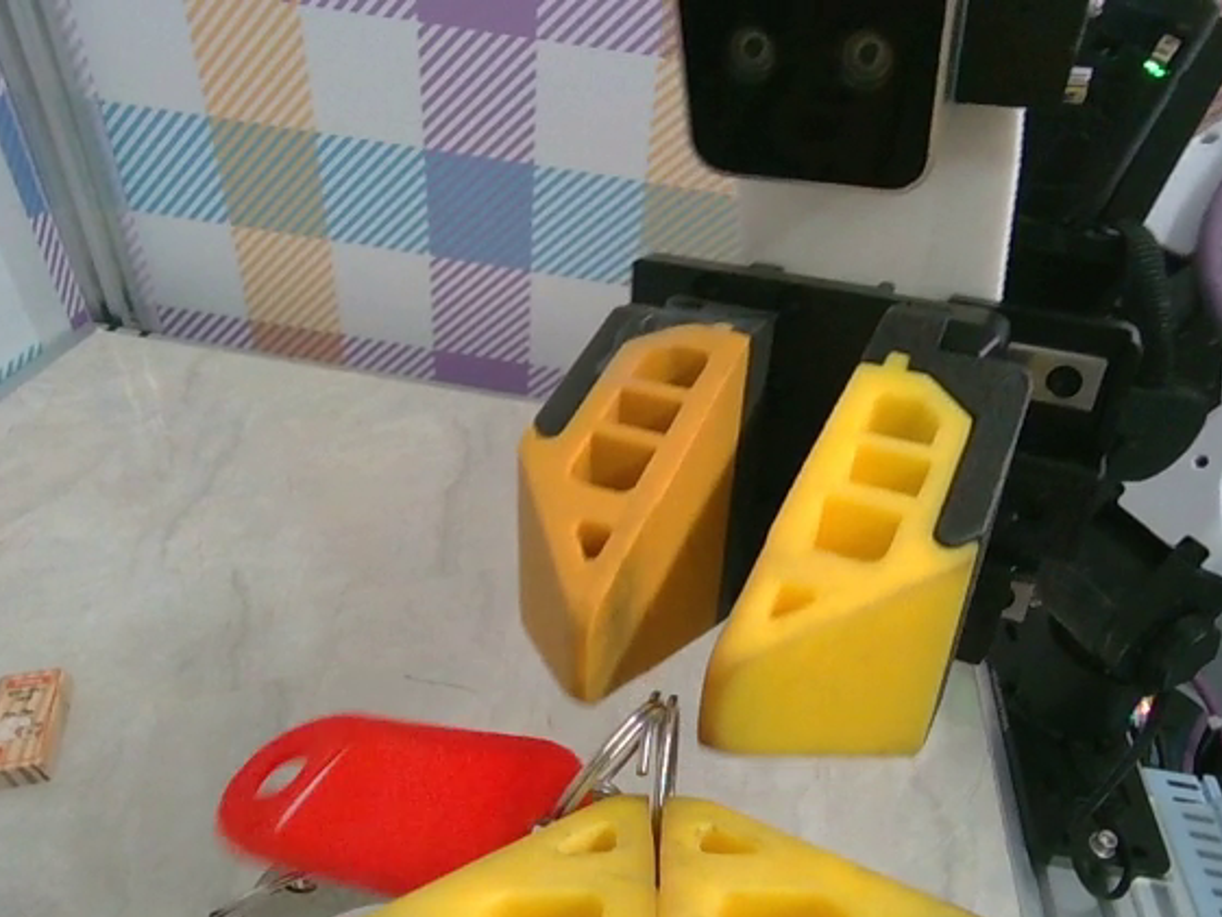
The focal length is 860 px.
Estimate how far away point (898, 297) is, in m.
0.148
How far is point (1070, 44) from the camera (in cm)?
11.8
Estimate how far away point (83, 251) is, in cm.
72.8
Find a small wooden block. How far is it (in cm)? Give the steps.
Pixel: (31, 702)
Edges: (8, 784), (38, 670)
Size in pixels = sqrt((38 - 8)^2 + (784 - 670)^2) = 118 px
Real size ≈ 6.0 cm
Depth = focal length * real size / size in pixels = 860 * 6.0 / 118 = 43.7 cm
